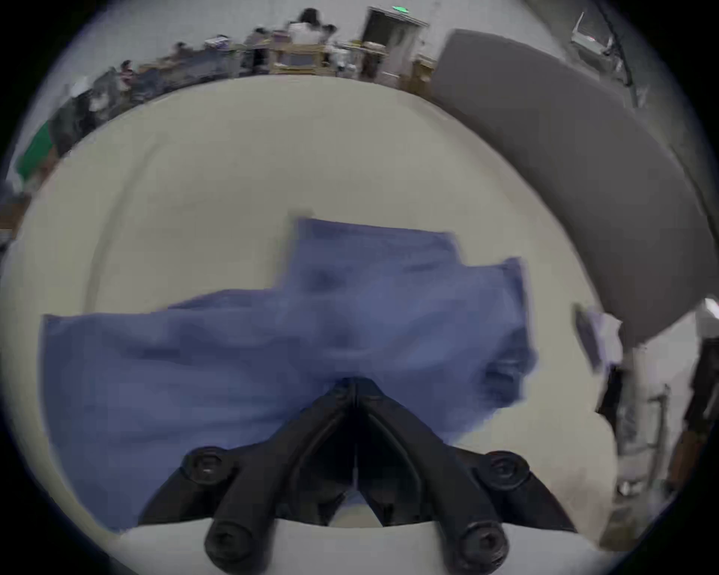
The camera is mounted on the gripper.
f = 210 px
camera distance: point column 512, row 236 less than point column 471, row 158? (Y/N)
Y
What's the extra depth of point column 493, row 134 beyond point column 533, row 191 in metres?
0.11
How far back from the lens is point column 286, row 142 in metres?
0.23
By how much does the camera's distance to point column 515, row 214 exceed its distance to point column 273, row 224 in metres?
0.14
